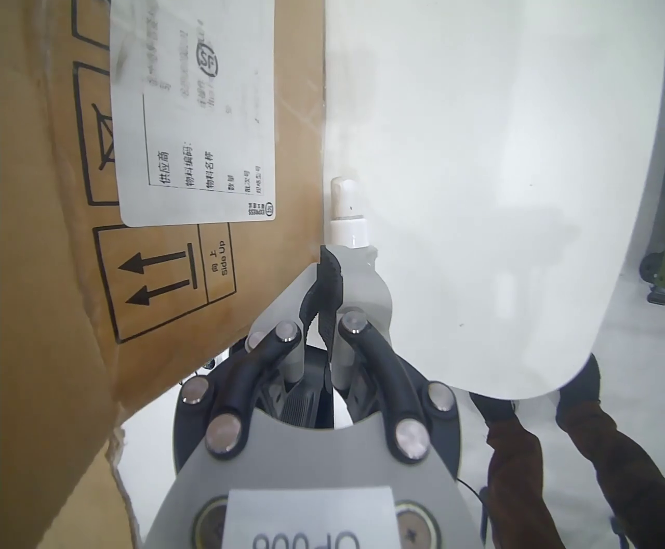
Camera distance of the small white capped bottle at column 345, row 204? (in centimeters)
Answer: ~16.2 cm.
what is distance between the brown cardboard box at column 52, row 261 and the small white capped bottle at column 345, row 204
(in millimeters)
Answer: ~138 mm.
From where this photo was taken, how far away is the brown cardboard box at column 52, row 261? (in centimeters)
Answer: ~5.4 cm.
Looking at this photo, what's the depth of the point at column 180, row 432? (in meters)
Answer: ~0.063 m.
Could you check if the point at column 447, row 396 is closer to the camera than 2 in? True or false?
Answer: False.
